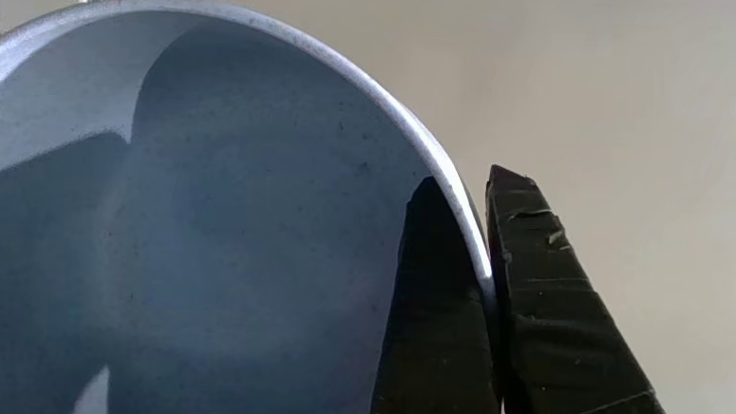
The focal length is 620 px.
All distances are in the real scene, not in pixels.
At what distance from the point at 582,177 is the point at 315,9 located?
0.122 m

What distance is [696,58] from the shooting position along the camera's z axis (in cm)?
20.6

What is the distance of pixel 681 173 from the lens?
0.226 meters

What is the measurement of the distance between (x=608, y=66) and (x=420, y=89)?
0.234 feet

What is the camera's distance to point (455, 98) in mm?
241

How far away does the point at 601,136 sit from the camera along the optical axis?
22.9 centimetres

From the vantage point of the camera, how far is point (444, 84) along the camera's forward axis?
0.240 meters

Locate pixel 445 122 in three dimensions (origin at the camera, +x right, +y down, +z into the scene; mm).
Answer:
(31, -33, 247)

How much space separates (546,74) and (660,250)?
0.087 m

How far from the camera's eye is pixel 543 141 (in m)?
0.238

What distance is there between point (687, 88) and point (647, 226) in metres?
0.057

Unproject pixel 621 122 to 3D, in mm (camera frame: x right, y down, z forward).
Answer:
(95, -32, 224)

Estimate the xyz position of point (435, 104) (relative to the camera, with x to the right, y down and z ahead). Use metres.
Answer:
(0.027, -0.040, 0.245)

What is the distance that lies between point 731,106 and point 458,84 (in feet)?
0.326

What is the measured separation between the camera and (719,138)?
215 mm

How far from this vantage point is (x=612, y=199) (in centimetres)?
23.9

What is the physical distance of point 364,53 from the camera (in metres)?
0.245
